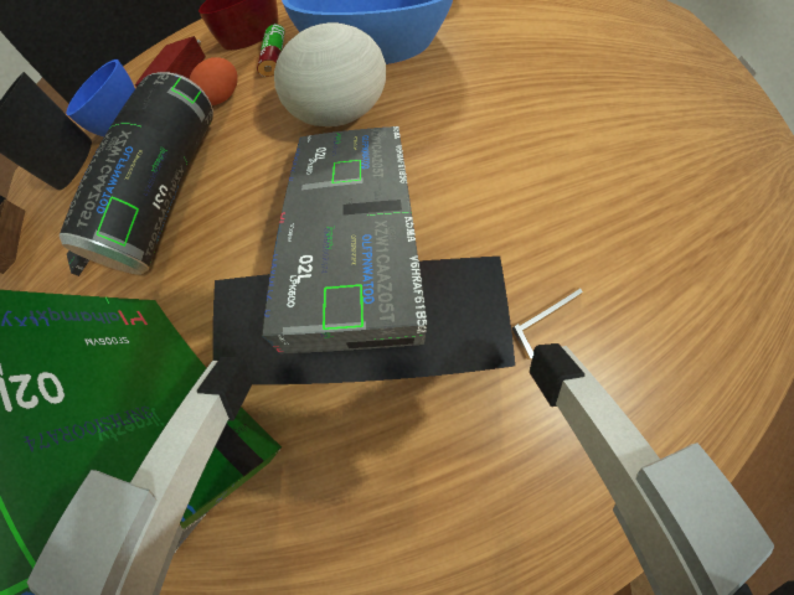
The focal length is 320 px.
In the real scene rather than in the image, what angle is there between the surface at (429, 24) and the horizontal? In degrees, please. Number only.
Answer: 76
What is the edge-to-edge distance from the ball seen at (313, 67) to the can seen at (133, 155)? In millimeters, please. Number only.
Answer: 51
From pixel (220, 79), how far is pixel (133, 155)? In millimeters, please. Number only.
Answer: 93
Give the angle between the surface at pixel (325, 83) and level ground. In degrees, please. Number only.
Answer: 62
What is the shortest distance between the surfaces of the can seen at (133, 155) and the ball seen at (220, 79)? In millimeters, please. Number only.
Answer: 12
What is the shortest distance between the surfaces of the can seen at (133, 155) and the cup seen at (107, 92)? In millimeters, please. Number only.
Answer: 70
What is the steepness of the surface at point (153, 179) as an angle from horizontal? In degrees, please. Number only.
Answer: 77
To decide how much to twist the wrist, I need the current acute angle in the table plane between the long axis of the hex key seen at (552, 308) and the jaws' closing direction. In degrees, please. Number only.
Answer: 24
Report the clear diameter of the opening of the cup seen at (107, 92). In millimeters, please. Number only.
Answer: 62
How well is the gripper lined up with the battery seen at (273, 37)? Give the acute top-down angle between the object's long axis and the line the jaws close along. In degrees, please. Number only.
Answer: 84
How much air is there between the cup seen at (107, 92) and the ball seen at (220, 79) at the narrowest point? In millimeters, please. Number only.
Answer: 88
